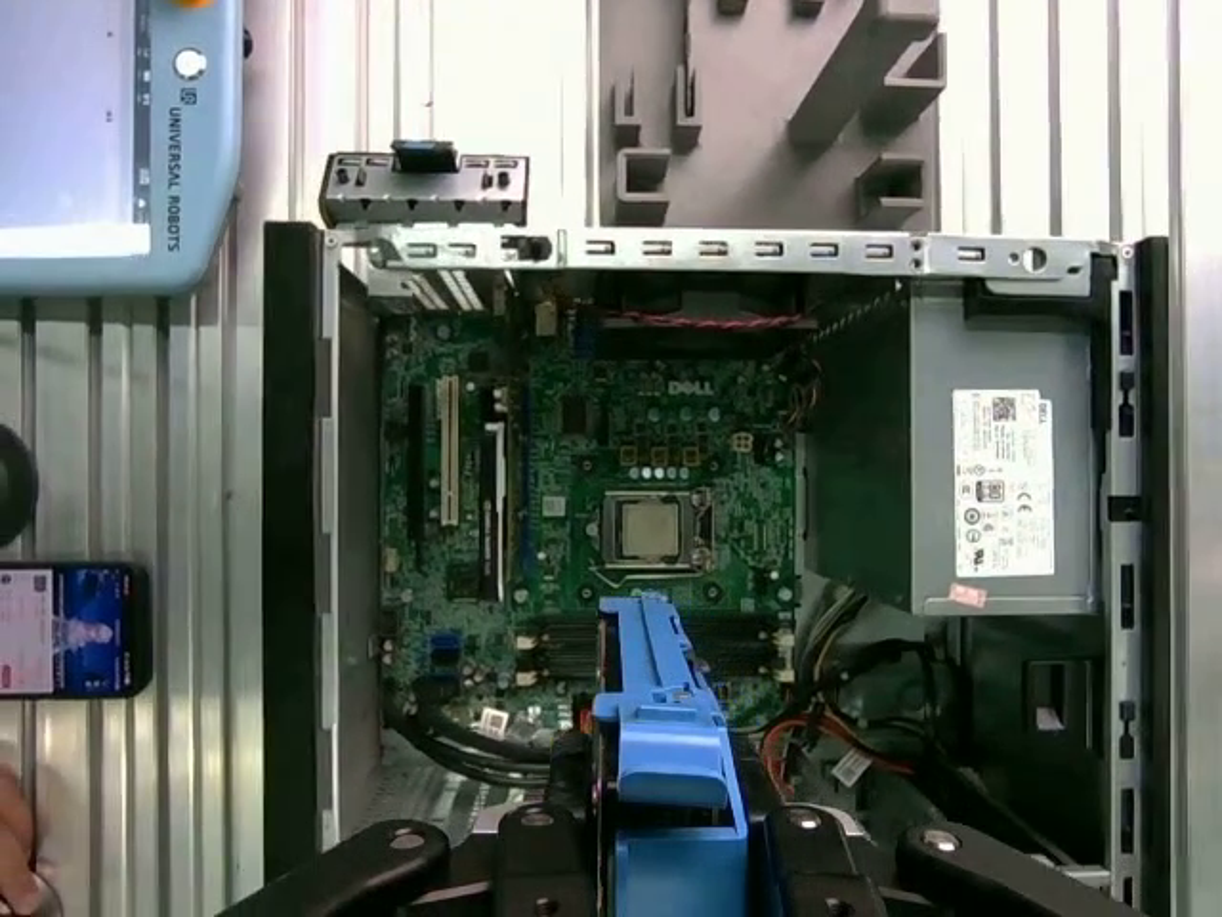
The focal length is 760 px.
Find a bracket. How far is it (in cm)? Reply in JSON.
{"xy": [659, 719], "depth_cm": 14.2}
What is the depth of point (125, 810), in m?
0.450
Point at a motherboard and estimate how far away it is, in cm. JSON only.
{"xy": [631, 478], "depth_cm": 44.5}
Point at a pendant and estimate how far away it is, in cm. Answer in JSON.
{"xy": [115, 136], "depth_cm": 41.7}
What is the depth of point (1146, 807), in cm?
30.4
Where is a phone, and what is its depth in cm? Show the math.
Location: (67, 631)
Edge pixels: (76, 562), (76, 698)
Size in the image = 698 - 562 = 136 px
Actual size ≈ 7.9 cm
Depth = focal length · actual size / size in the image = 760 · 7.9 / 136 = 44.1 cm
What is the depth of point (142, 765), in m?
0.450
